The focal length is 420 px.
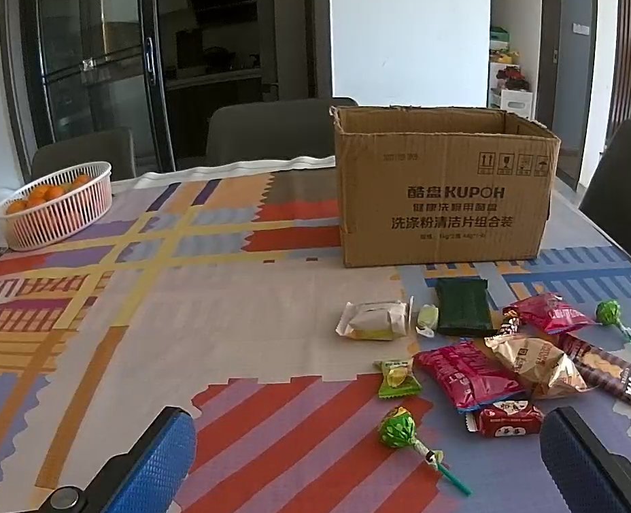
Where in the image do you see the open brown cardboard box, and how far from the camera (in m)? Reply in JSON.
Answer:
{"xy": [440, 188], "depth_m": 0.403}

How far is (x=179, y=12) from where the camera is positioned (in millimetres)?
3202

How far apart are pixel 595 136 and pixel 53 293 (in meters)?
2.952

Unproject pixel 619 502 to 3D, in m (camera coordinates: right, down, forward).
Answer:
(0.056, 0.046, 0.053)

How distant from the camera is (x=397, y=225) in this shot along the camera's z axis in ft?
1.400

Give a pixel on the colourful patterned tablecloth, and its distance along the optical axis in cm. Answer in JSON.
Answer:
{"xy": [114, 305], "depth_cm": 43.6}

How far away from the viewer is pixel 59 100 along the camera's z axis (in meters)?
1.673

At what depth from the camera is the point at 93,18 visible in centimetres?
147.9

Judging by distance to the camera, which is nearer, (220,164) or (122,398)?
(122,398)

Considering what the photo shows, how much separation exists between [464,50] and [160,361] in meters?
1.526

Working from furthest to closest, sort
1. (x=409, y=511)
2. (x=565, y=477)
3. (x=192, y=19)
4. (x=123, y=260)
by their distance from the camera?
(x=192, y=19), (x=123, y=260), (x=409, y=511), (x=565, y=477)

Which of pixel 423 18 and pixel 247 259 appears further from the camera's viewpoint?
pixel 423 18

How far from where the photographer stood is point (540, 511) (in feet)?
0.619

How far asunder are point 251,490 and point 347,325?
163mm

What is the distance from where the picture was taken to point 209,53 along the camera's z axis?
342.4 centimetres

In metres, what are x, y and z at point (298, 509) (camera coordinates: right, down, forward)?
(-0.014, 0.151, 0.219)

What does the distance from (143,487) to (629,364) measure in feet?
1.190

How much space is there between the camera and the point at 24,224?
582 mm

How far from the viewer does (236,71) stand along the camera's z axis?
10.821ft
